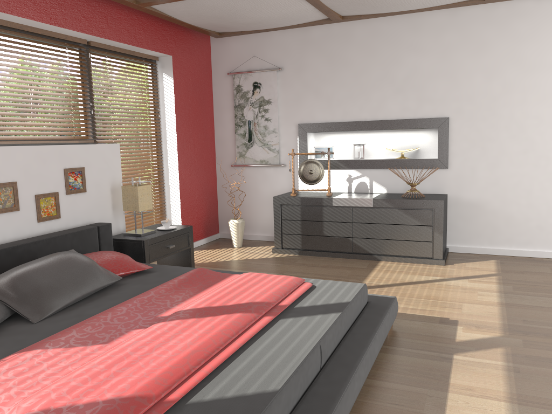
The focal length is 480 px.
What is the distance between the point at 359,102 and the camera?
5.09 metres

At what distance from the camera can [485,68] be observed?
458 cm

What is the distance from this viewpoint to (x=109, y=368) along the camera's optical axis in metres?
1.78

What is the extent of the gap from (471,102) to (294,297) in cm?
313

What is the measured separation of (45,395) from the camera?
5.26ft

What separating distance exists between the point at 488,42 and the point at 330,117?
1690 mm

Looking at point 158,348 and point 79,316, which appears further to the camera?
point 79,316

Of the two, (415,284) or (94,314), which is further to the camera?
(415,284)

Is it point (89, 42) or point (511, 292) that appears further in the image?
point (89, 42)

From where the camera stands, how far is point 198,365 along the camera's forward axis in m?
1.82

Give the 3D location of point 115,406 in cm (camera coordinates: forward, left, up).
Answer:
(152, 51, -63)

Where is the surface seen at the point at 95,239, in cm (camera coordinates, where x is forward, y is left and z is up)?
(370, 140, -25)

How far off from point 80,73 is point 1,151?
1.29m

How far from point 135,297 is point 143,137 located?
8.66ft

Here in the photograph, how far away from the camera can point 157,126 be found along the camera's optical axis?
5.12m

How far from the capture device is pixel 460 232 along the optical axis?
4.87 meters

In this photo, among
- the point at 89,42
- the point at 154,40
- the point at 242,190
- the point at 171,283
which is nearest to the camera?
the point at 171,283

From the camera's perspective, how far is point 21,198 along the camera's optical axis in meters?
3.31

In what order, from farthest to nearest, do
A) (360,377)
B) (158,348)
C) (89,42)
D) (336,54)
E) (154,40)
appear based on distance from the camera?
(336,54) → (154,40) → (89,42) → (360,377) → (158,348)

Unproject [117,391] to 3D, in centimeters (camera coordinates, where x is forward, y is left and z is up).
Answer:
(161, 53, -62)

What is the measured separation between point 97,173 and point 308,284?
214 centimetres

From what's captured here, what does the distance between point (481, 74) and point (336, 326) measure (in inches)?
133

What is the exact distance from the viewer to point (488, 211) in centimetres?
474
